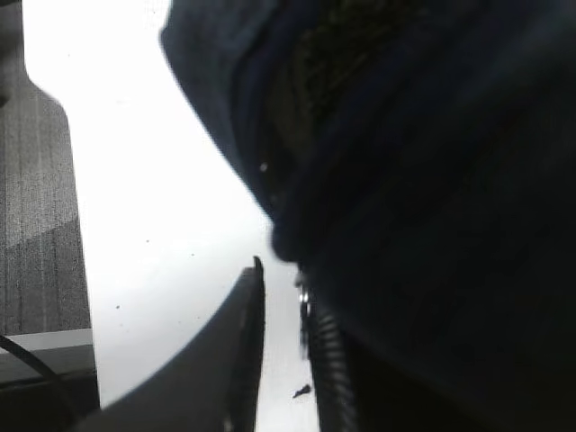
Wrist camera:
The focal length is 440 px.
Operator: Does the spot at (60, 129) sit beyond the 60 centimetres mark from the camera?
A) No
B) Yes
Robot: B) Yes
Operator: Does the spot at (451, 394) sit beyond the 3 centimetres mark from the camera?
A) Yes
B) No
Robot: A) Yes
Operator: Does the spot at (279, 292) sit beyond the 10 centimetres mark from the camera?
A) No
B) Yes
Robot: B) Yes
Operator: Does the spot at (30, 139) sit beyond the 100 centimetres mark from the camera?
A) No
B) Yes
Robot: B) Yes
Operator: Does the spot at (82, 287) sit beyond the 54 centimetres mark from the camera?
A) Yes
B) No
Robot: A) Yes
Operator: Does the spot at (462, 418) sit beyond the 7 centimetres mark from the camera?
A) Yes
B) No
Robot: B) No
